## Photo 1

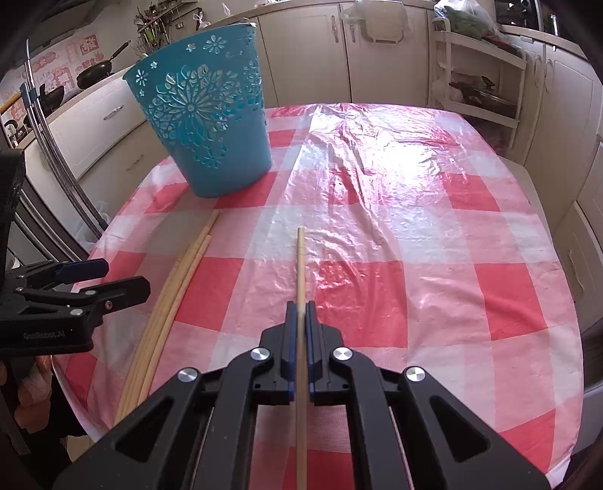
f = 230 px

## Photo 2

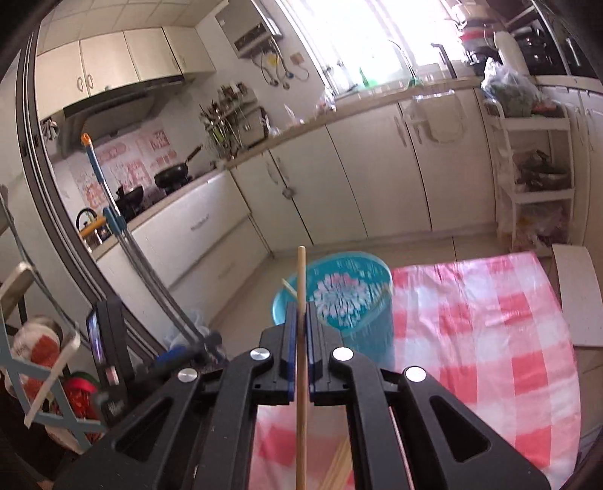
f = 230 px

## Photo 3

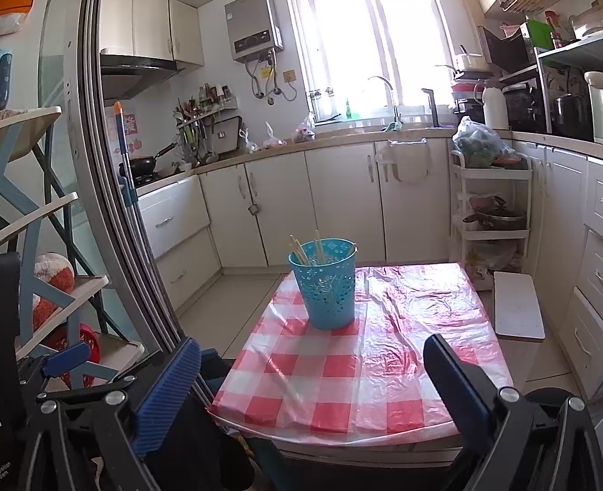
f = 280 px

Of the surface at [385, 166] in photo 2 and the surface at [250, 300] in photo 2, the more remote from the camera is the surface at [250, 300] in photo 2.
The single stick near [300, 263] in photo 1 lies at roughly 0.152 m from the camera.
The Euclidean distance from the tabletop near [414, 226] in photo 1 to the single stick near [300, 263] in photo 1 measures 0.089 m.
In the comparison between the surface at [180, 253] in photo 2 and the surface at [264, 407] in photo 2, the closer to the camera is the surface at [264, 407] in photo 2.
